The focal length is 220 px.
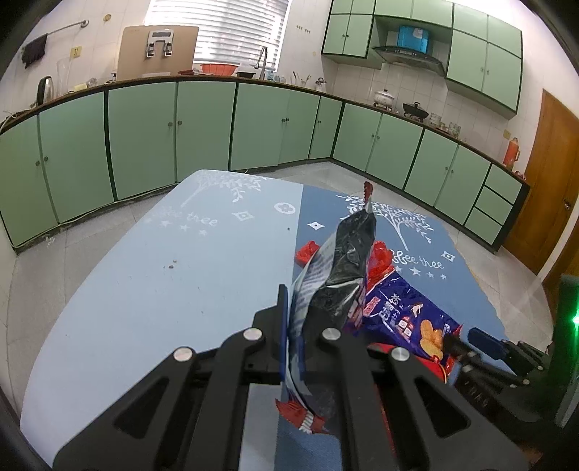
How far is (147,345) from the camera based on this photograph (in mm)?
137

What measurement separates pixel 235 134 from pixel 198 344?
1.598 meters

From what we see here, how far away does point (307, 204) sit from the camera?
0.368m

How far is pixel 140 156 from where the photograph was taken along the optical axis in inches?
41.39

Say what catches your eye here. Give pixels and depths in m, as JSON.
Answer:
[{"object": "blue biscuit packet", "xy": [344, 260], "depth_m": 0.106}]

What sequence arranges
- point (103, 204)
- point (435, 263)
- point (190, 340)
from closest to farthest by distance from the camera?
point (190, 340) → point (435, 263) → point (103, 204)

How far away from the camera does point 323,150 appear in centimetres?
234.8

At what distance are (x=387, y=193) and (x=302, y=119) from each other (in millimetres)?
1087

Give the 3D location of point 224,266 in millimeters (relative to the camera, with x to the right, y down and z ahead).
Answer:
(-71, 30, 227)

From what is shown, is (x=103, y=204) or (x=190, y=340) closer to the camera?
(x=190, y=340)

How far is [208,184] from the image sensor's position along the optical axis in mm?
374

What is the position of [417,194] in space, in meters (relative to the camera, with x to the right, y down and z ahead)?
(1.267, -0.442, 1.950)

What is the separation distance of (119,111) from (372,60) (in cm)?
259.7

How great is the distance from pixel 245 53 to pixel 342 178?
1.603 meters

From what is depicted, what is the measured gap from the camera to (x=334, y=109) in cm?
208.6

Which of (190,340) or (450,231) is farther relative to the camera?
(450,231)

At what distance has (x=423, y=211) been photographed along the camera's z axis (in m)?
1.844

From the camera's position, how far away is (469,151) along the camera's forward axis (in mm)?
1404
